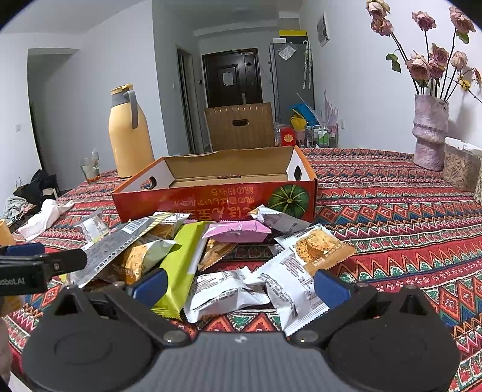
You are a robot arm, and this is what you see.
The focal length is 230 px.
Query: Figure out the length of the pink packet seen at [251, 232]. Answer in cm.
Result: 7.3
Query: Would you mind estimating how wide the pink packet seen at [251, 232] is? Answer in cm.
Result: 2.4
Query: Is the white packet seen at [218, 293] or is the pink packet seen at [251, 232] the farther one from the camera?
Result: pink packet
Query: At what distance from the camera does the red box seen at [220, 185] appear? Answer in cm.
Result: 29.9
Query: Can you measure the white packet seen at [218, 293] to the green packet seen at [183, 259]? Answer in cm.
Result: 5.1
